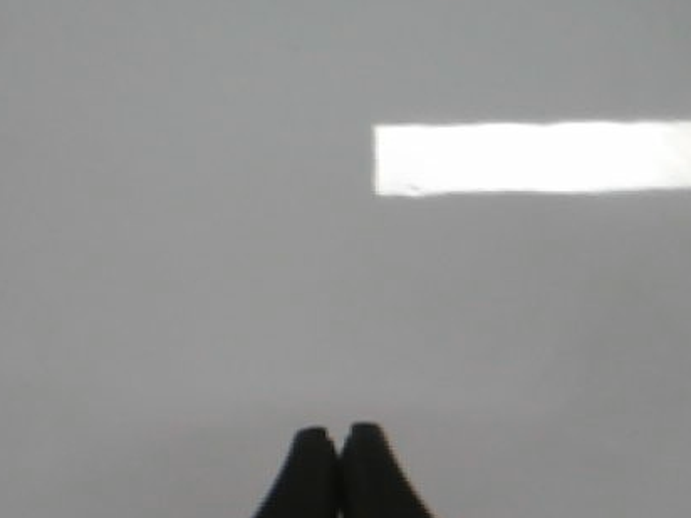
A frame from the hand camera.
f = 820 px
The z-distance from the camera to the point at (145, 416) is 22.0 cm.
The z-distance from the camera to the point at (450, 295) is 21.3 cm.
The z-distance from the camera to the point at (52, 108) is 25.9 cm.
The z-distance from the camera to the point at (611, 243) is 20.8 cm.
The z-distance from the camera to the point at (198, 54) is 25.3 cm.
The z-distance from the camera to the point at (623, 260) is 20.6 cm.
